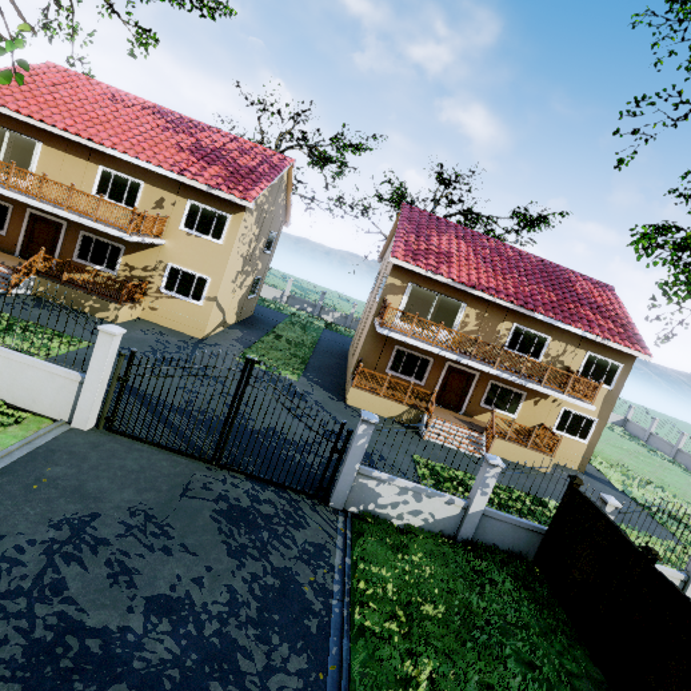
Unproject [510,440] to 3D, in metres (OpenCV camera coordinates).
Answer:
(7.65, 4.34, 19.39)

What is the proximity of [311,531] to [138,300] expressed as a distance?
1481 centimetres

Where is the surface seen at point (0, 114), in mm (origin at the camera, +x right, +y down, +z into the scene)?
(-14715, -10007, 18989)

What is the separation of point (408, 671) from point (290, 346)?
765 inches

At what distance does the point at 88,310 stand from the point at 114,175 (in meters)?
6.13

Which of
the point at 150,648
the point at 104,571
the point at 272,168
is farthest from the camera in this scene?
the point at 272,168

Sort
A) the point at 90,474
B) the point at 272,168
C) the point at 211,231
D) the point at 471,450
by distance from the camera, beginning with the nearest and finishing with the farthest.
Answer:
the point at 90,474 < the point at 471,450 < the point at 211,231 < the point at 272,168

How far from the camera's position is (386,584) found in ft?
28.6

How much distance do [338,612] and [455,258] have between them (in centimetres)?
1667

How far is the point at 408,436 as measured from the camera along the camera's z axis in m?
17.7

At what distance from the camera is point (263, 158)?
22297 millimetres

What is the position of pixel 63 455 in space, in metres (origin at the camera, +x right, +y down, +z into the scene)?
(-5.80, 2.24, 9.45)

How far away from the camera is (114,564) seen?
7.30 m

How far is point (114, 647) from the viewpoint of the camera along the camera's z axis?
6090 millimetres

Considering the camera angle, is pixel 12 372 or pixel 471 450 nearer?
pixel 12 372

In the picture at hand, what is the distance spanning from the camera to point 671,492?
23.2m

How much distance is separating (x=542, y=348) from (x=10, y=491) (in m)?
19.9

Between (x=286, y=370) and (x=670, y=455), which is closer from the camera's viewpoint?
(x=286, y=370)

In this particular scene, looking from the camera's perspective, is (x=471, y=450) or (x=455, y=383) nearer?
(x=471, y=450)

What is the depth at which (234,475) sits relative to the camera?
10866 mm

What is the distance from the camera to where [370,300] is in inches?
1049

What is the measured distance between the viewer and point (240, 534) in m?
8.92

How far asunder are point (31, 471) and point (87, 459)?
101 centimetres
